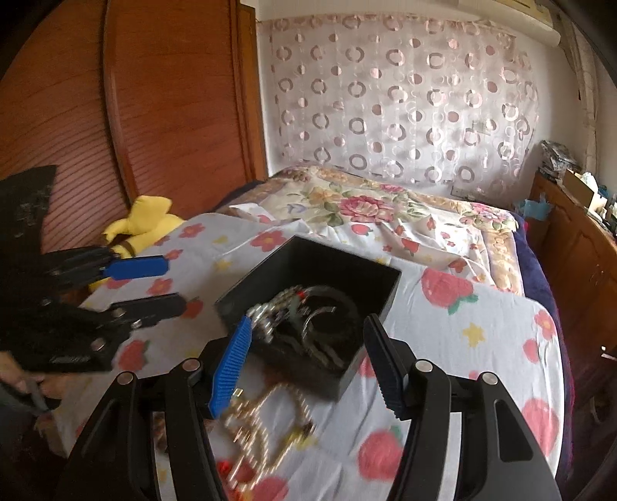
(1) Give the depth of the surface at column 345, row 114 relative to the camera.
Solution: about 1.68 m
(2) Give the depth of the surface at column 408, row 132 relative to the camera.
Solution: about 1.55 m
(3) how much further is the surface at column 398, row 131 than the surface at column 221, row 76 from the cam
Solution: about 0.74 m
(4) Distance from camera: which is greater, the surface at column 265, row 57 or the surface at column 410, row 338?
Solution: the surface at column 265, row 57
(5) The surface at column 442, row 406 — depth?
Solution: about 0.05 m
